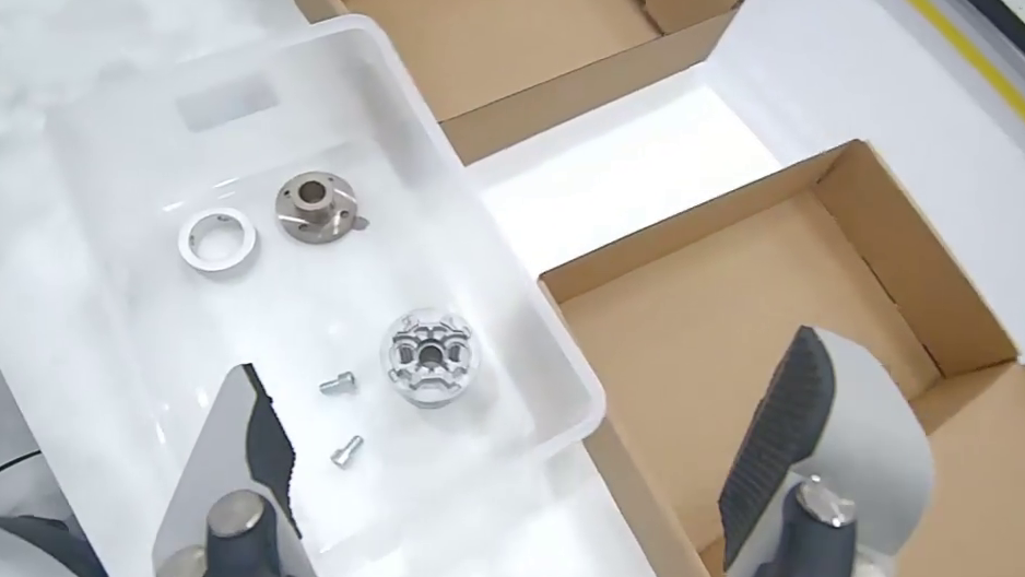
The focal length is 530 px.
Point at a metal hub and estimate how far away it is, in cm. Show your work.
Pixel: (318, 205)
Edge pixels: (278, 222), (354, 192)
Span in the image = sqrt((354 - 278)^2 + (222 - 192)^2) = 82 px
Actual span ≈ 5.5 cm
Distance from the camera = focal length * actual span / span in the image = 530 * 5.5 / 82 = 35.5 cm
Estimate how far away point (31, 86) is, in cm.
36.0
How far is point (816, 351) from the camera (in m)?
0.09
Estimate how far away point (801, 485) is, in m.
0.08
